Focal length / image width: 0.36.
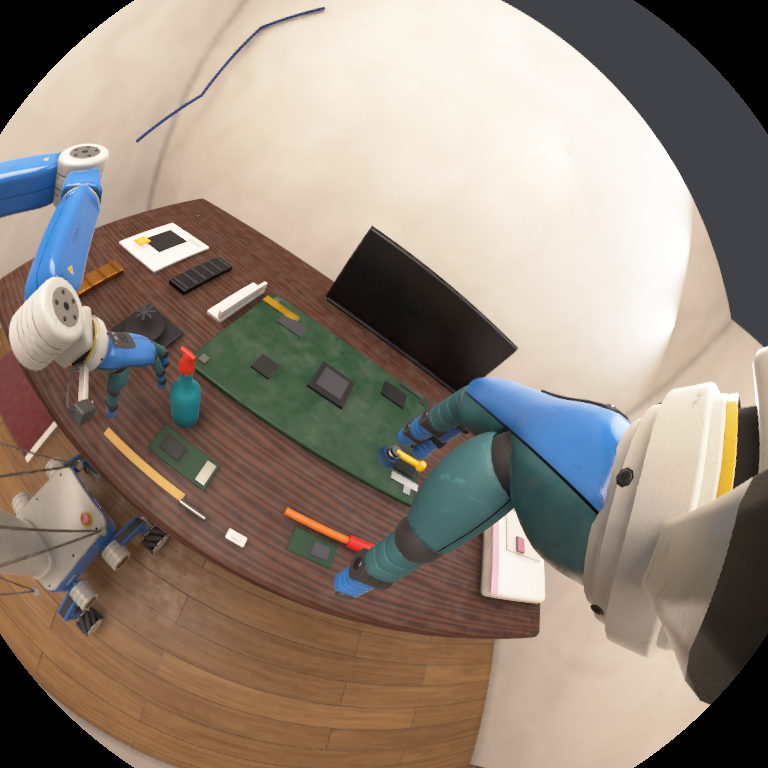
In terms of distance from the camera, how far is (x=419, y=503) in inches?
3.51

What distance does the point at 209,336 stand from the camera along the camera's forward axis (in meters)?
0.553

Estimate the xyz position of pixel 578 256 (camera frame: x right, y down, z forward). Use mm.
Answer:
(921, -604, 983)

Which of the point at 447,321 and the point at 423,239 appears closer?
the point at 447,321

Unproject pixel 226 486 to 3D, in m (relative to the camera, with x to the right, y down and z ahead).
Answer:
(-0.274, 0.178, 0.404)

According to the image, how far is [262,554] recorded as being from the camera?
370mm

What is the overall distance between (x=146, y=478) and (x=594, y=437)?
1.750 feet

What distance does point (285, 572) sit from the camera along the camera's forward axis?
14.62 inches

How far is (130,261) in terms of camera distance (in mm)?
488

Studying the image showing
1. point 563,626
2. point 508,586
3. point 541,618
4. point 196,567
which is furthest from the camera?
point 541,618

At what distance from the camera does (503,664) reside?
0.964m

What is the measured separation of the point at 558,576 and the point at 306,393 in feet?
5.953

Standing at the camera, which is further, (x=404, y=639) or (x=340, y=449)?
(x=404, y=639)

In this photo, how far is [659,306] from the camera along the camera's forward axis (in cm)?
94.8

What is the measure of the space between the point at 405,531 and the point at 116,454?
1.655 feet

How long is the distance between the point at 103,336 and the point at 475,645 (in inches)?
81.97

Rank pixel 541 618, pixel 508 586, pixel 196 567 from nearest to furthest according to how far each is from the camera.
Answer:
pixel 508 586 < pixel 196 567 < pixel 541 618

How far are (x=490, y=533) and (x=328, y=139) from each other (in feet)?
5.429

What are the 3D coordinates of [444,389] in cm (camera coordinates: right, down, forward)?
(22.9, 2.1, 102.9)

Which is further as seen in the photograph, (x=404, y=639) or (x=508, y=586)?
(x=404, y=639)

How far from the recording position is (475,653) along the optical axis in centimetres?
104.6

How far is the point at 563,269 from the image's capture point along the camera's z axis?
1.046 meters

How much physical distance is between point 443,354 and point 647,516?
96.5 centimetres
